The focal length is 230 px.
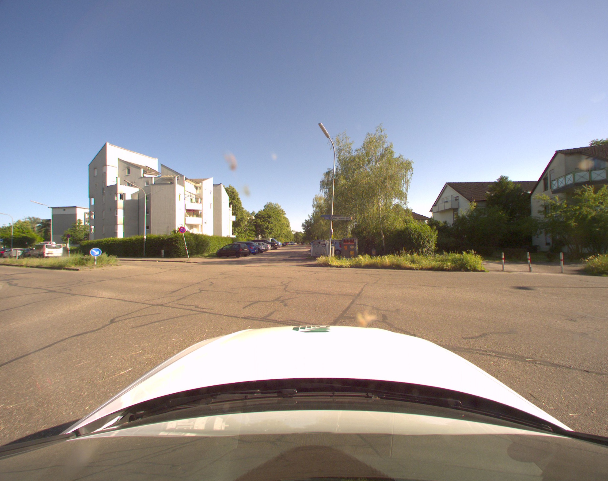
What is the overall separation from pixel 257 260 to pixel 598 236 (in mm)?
24266

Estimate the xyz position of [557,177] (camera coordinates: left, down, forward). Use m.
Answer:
(-23.58, -5.77, 21.50)

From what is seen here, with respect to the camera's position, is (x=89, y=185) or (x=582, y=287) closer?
(x=582, y=287)

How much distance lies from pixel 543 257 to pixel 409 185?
1130 cm

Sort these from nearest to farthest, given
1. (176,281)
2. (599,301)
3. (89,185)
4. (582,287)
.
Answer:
1. (599,301)
2. (582,287)
3. (176,281)
4. (89,185)

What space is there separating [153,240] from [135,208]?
20.4 meters

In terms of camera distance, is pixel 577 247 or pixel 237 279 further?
pixel 577 247

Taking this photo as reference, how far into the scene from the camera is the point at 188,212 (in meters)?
42.9

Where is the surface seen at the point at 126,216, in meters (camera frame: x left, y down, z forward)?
(32.43, -3.95, 40.62)

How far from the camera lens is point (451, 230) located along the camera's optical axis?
29.8m

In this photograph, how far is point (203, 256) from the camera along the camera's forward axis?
25.1 meters

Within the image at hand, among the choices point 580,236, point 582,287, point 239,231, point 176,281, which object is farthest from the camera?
point 239,231

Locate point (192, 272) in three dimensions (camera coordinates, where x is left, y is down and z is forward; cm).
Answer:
(646, 184, 1267)

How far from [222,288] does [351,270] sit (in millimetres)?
7530

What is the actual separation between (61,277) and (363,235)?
69.1ft

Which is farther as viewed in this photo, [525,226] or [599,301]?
[525,226]

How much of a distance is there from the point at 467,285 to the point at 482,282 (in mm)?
1031

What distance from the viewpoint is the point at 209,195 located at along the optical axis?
50.0 m

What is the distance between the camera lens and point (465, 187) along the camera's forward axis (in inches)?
1379

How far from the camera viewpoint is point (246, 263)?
18.4m

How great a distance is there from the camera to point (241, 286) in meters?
8.21

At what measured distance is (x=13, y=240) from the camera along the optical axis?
50977mm

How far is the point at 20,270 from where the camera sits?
1565cm
